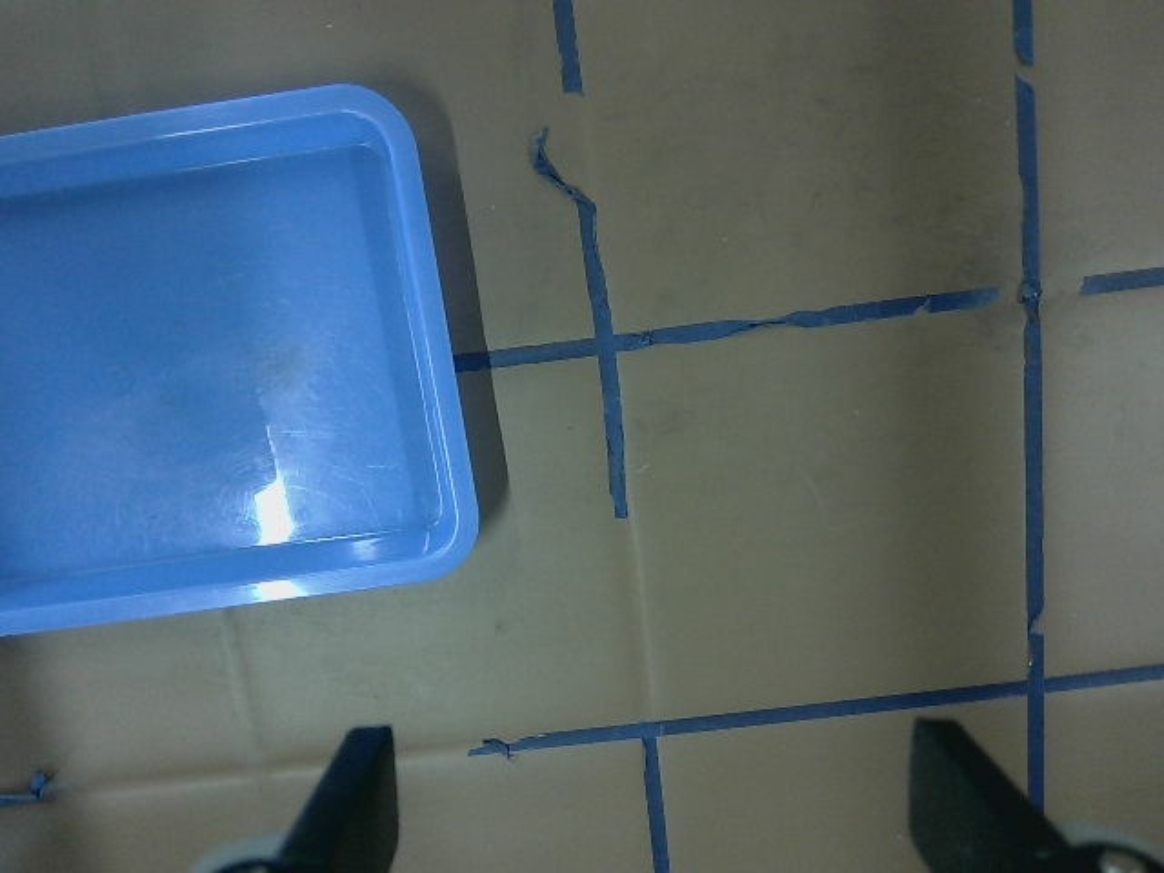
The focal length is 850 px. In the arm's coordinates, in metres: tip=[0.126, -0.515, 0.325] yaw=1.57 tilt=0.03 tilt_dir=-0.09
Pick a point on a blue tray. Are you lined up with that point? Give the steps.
Blue tray: pixel (231, 428)
Going straight down, the gripper lands at: (613, 462)
Error right in the image ≈ -0.216 m
Error up in the image ≈ 0.026 m
Image right, in the arm's axes = (cos(yaw), sin(yaw)) = (cos(1.57), sin(1.57)) = (0.001, 1.000)
Image up, in the arm's axes = (-sin(yaw), cos(yaw)) = (-1.000, 0.001)
Move = error right × image right + error up × image up = -0.216 × (0.001, 1.000) + 0.026 × (-1.000, 0.001) = (-0.026, -0.216) m
New position = tip + move = (0.126, -0.515) + (-0.026, -0.216) = (0.100, -0.731) m
Length of the move = √((-0.026)² + (-0.216)²) = 0.218 m
Lined up (within 0.02 m)? 0.218 ≥ 0.02, so no
